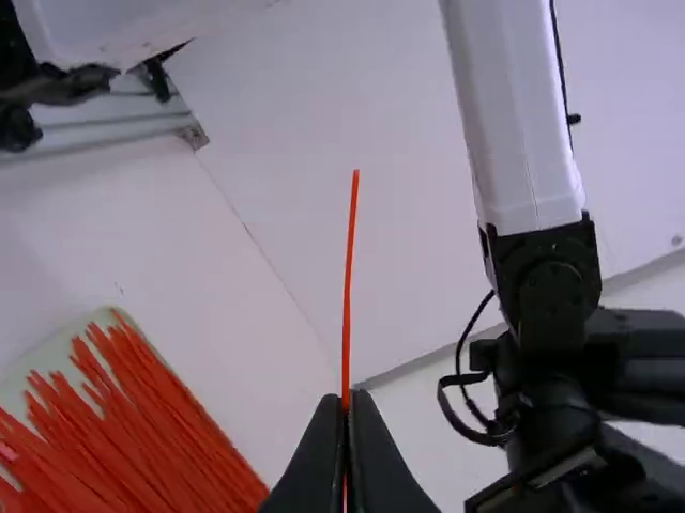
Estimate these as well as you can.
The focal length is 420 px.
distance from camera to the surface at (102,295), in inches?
18.2 inches
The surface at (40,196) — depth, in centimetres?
44.9 centimetres
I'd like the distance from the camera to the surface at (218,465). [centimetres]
49.0 centimetres
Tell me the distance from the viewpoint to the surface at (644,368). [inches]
9.9 inches
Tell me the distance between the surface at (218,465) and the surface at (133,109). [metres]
0.504 metres
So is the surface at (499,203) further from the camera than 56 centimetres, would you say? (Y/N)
N
